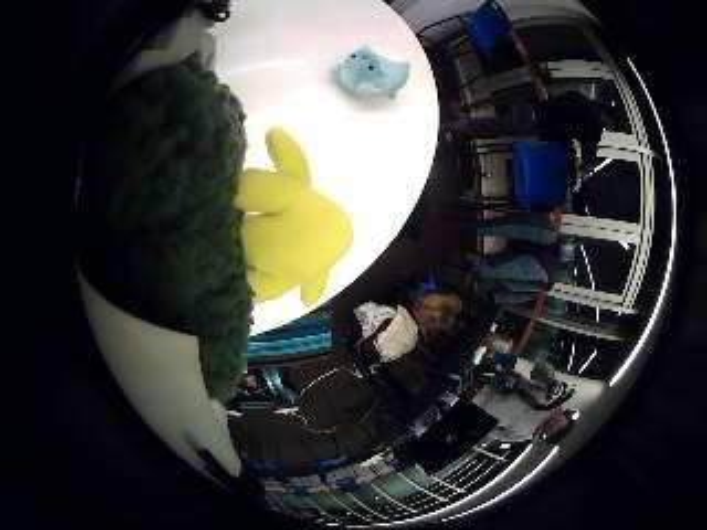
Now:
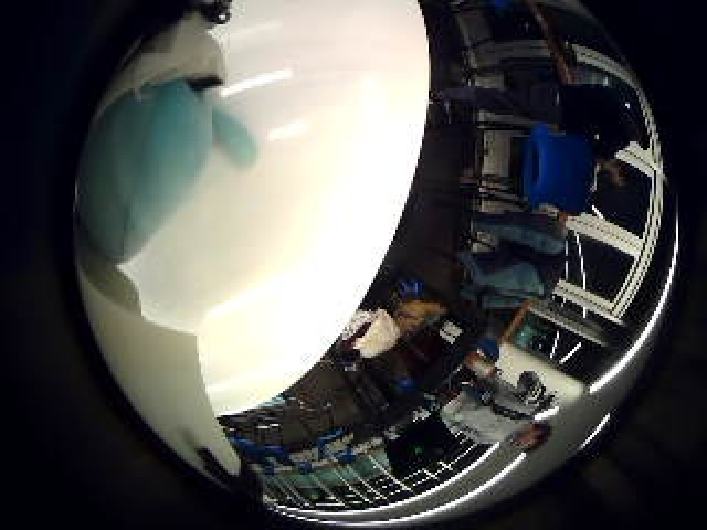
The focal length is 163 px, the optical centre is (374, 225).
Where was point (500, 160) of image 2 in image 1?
[496, 179]
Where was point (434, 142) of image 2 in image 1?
[440, 169]
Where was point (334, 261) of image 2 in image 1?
[408, 173]
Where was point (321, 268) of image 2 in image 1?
[403, 174]
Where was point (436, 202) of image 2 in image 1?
[444, 216]
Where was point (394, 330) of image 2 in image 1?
[413, 329]
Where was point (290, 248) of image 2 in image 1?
[395, 160]
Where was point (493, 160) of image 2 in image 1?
[490, 179]
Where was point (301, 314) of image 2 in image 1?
[392, 195]
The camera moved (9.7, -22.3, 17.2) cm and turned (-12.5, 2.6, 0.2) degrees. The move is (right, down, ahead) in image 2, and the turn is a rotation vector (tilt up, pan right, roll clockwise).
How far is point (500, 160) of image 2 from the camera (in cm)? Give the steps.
Same point in image 1: (496, 179)
Lens distortion: too large to triangulate
Depth ≈ 157.5 cm
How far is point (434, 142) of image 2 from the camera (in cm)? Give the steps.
Same point in image 1: (440, 169)
Lens distortion: too large to triangulate
Depth ≈ 115.8 cm
